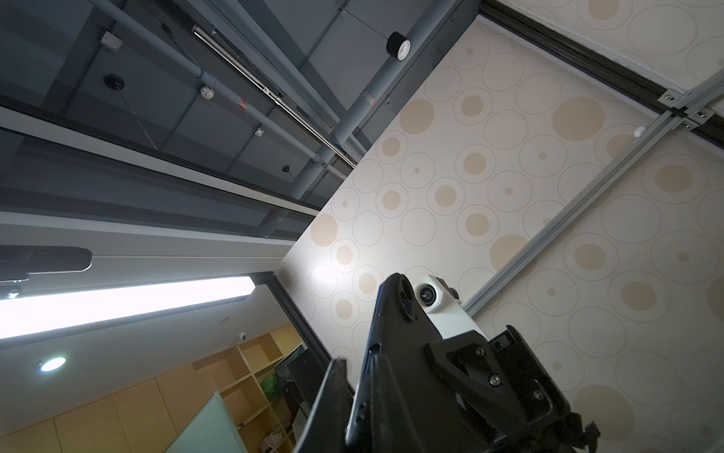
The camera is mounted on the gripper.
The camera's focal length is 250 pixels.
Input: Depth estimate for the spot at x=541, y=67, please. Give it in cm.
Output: 67.5 cm.
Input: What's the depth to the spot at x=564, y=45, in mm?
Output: 641 mm.
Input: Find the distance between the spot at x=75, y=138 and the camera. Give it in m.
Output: 1.243 m.
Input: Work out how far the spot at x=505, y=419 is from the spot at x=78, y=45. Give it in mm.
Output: 2458 mm.
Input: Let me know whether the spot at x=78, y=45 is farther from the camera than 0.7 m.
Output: Yes.
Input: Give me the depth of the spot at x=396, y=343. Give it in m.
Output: 0.145 m.
